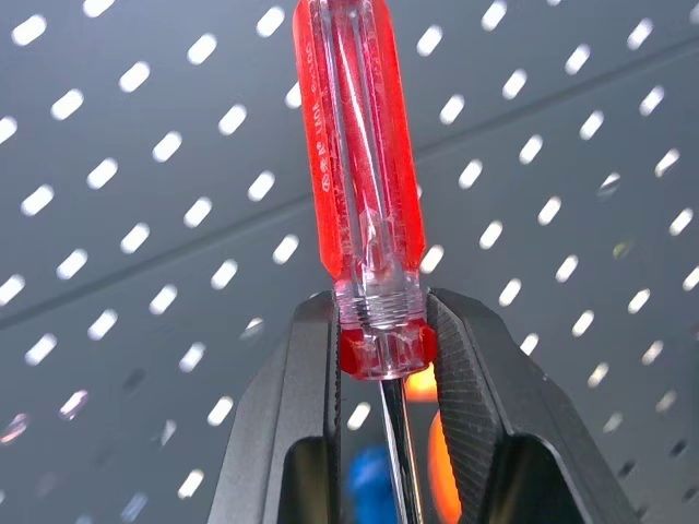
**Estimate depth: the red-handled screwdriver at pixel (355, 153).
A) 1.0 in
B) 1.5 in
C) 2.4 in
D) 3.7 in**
D) 3.7 in

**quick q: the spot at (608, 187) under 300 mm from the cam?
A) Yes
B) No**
A) Yes

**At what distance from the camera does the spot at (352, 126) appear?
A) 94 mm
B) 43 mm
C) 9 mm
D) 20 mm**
A) 94 mm

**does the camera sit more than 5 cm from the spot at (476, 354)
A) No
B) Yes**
B) Yes

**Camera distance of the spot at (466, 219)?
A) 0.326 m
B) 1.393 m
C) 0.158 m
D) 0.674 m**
C) 0.158 m

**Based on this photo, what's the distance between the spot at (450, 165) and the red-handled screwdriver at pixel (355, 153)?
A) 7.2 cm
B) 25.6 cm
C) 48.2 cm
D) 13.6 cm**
A) 7.2 cm

